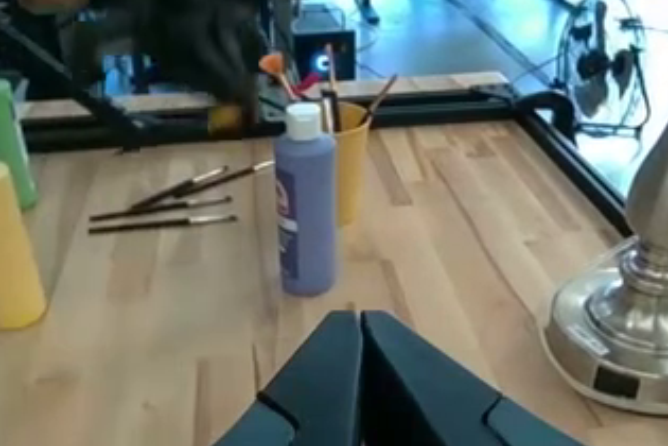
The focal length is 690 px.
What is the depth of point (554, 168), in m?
0.79
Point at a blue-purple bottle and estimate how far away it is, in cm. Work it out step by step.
Position in the image: (306, 162)
Endpoints: (276, 201), (333, 198)
Size in the image = sqrt((333 - 276)**2 + (201 - 198)**2) = 57 px
Real size ~ 4.7 cm
Depth = focal length * real size / size in the image = 690 * 4.7 / 57 = 56.9 cm
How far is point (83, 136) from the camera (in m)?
0.87
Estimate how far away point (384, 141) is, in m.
0.86
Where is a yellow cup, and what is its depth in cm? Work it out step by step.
Position in the image: (355, 134)
Endpoints: (340, 226), (355, 106)
Size in the image = sqrt((355 - 340)**2 + (226 - 106)**2) = 121 px
Real size ~ 12.0 cm
Depth = focal length * real size / size in the image = 690 * 12.0 / 121 = 68.4 cm
